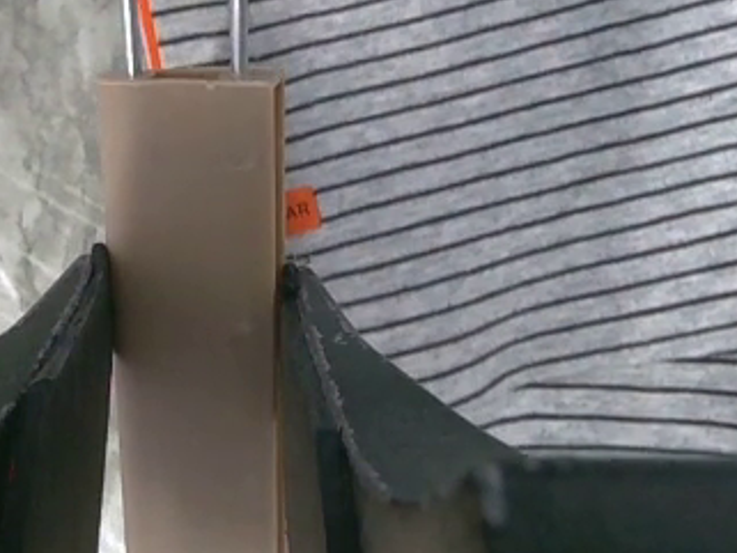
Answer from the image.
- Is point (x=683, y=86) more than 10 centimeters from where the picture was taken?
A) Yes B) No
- A
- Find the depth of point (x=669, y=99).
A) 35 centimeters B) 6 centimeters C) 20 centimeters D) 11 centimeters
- C
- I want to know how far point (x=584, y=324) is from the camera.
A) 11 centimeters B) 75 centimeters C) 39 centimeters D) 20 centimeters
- D
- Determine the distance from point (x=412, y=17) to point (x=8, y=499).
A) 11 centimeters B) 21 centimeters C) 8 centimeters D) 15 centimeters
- D
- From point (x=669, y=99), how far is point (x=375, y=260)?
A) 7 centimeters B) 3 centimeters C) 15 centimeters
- A
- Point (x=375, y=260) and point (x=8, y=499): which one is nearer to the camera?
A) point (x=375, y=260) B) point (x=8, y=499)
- B
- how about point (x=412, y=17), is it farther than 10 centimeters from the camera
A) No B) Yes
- B
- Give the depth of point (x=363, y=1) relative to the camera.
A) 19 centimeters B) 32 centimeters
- A
